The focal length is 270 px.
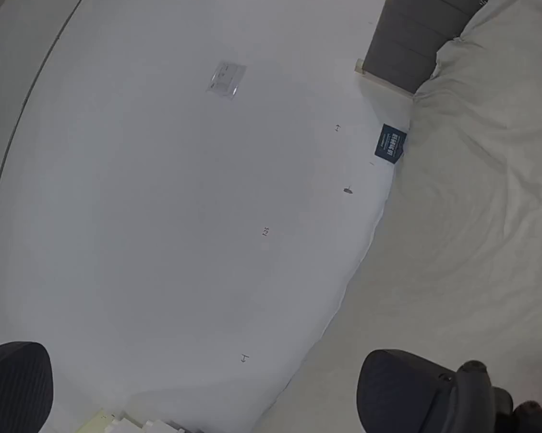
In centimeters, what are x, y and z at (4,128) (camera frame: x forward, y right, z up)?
(137.1, -208.7, 75.5)

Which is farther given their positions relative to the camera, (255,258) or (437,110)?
(255,258)

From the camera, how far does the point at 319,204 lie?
129.8 cm

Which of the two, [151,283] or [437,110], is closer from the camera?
[437,110]

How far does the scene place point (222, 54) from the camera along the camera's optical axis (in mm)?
1366

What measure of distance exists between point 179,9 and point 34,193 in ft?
5.492

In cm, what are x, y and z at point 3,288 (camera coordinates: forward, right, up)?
(144.2, -219.7, -62.5)

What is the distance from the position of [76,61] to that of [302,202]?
1915 millimetres

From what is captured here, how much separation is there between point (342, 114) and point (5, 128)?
2470 millimetres

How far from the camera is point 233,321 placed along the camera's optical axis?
51.43 inches

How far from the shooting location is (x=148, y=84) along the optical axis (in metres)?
1.391

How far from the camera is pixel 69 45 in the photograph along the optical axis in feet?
4.824

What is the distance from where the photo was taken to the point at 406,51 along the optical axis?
2.914ft

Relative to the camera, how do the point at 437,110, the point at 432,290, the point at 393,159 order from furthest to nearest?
the point at 393,159
the point at 437,110
the point at 432,290

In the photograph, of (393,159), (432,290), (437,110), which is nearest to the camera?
(432,290)

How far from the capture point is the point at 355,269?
1.267 meters

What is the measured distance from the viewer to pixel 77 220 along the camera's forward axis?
1.393 m

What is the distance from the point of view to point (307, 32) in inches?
52.54

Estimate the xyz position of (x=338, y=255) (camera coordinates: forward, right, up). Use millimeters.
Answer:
(1278, 324, -181)

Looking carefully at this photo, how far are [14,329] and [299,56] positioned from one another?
292.9cm

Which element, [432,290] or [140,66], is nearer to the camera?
[432,290]

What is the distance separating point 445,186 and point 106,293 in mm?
1693

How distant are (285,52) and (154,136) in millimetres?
877
